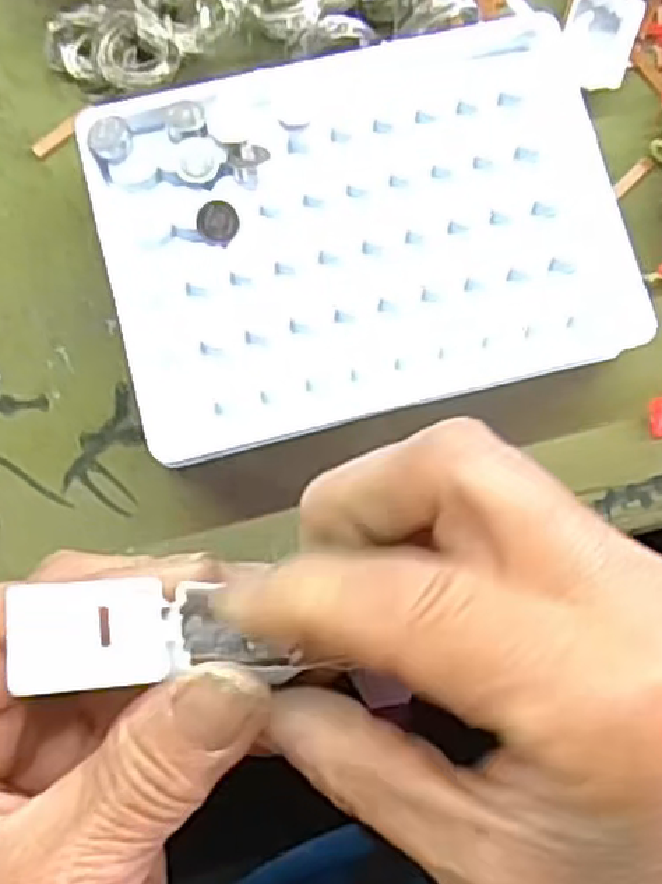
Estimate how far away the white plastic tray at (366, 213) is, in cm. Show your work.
Endpoints: (111, 297), (609, 174)
Real size ≈ 13.4 cm
Apparent size = √((609 − 111)² + (297 − 174)²) = 513 px
Focal length ≈ 980 px
Distance from the camera = focal length × real size / apparent size = 980 × 13.4 / 513 = 25.6 cm
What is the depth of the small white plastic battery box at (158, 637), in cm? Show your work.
Endpoints: (6, 684), (312, 668)
Real size ≈ 5.8 cm
Apparent size = √((312 − 6)² + (684 − 668)²) = 306 px
Distance from the camera = focal length × real size / apparent size = 980 × 5.8 / 306 = 18.6 cm
